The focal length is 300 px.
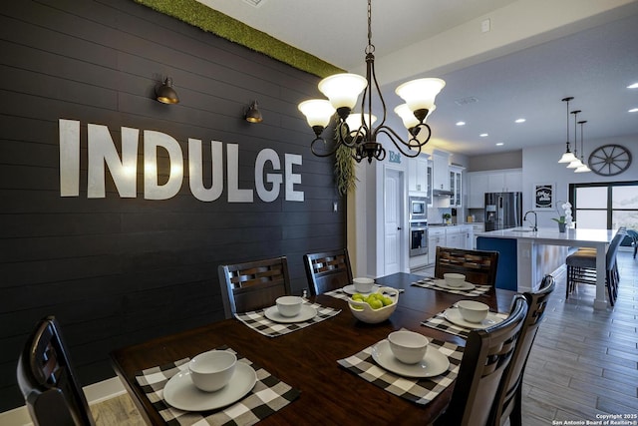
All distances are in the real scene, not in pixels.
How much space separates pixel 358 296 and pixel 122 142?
193 centimetres

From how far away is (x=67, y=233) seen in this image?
1.91m

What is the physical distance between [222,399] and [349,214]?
320cm

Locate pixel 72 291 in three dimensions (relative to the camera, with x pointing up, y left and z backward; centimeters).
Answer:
(-51, 159, -193)

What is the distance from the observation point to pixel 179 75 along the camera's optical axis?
2414 millimetres

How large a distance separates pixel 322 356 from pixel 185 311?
177cm

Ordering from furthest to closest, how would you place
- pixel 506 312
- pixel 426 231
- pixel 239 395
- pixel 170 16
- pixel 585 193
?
pixel 585 193 → pixel 426 231 → pixel 170 16 → pixel 506 312 → pixel 239 395

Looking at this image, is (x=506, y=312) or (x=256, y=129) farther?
(x=256, y=129)

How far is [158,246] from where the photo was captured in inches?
90.0

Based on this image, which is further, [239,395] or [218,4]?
[218,4]

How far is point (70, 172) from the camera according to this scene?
6.27ft

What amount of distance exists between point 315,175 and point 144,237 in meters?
1.90

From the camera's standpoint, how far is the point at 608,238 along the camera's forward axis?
394 centimetres

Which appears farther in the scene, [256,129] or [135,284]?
[256,129]

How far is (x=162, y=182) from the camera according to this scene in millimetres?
2297

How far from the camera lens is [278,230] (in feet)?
10.2

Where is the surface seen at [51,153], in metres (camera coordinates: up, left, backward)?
(0.37, 1.66, -1.85)

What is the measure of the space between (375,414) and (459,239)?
7254 millimetres

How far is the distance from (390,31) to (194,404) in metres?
3.22

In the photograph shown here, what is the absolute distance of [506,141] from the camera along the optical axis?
7121 mm

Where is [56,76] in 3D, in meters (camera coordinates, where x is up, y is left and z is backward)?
(0.86, 1.65, -1.87)

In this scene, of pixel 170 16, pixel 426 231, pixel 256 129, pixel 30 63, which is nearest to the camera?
pixel 30 63

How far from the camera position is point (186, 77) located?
245 centimetres
